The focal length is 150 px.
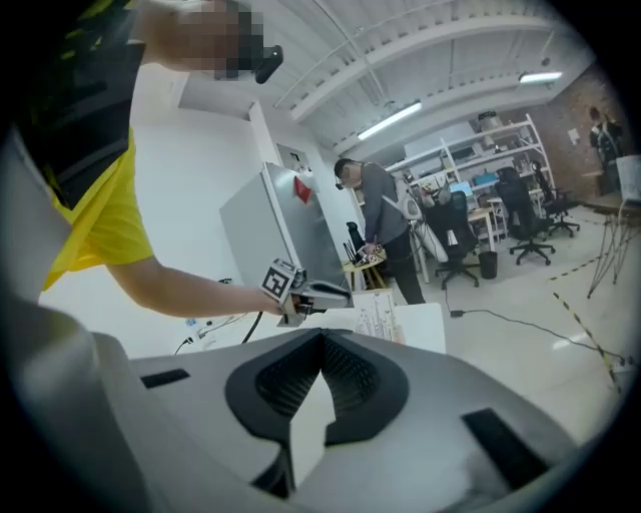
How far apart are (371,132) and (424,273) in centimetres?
241.4

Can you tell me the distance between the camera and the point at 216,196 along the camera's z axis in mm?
1063

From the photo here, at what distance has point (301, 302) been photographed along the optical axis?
330 mm

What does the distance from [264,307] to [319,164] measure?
7.308 ft

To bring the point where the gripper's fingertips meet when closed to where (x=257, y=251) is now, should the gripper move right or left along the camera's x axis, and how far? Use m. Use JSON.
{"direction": "left", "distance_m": 0.379}

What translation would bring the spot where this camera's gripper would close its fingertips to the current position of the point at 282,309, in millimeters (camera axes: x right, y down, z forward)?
(-77, 64, 207)

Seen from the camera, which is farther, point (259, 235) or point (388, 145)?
point (388, 145)

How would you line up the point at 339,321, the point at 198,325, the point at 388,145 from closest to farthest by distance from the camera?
the point at 339,321, the point at 198,325, the point at 388,145

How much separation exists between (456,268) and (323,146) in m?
3.26

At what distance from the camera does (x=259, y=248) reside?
0.86 m

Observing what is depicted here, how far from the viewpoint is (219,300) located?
269 millimetres

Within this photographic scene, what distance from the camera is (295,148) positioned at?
64.59 inches

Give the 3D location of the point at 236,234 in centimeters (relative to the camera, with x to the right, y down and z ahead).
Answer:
(-56.9, -13.7, 93.5)

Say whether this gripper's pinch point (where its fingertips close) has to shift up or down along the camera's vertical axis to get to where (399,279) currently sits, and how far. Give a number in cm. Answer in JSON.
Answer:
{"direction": "down", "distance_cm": 13.9}

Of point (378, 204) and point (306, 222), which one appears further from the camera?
point (378, 204)

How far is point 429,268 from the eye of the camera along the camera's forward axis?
213.1 centimetres

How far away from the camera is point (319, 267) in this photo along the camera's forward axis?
35.37 inches

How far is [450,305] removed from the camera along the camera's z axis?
121.2 centimetres

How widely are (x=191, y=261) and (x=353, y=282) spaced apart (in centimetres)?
134.2

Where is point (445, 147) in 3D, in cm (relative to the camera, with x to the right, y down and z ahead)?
(211.3, -184.3, 182.4)

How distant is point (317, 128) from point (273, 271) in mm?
3173

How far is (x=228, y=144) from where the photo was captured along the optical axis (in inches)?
47.01

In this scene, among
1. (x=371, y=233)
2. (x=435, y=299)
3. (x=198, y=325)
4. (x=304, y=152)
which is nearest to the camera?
(x=198, y=325)

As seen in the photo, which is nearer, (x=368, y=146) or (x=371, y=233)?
(x=371, y=233)

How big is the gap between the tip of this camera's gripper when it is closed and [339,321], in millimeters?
427

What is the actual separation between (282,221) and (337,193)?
1.81 metres

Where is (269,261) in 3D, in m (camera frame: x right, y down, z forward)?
(-0.299, 0.033, 0.849)
